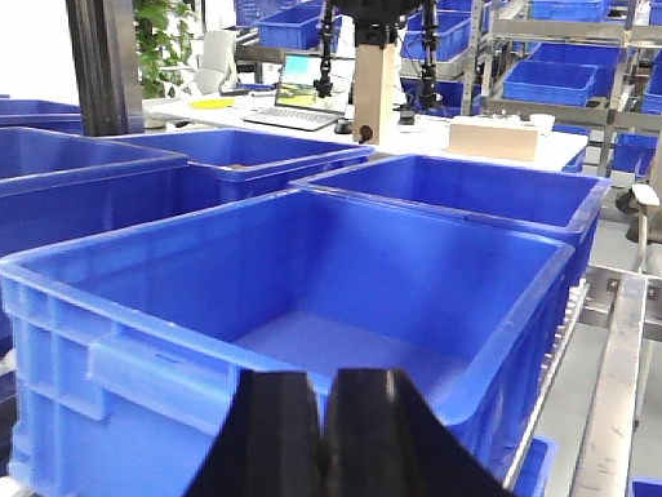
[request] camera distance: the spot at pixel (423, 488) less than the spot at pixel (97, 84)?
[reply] yes
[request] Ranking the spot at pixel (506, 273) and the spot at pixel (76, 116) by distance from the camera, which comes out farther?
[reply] the spot at pixel (76, 116)
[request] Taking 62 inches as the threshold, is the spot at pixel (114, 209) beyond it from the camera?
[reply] no
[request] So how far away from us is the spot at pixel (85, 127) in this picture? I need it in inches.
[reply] 46.3 inches
